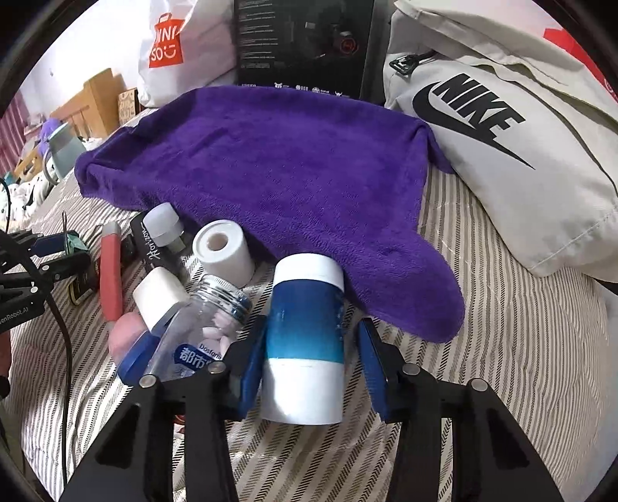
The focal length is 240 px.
The estimated width of the blue-and-white canister at <305, 344> is 33 mm.
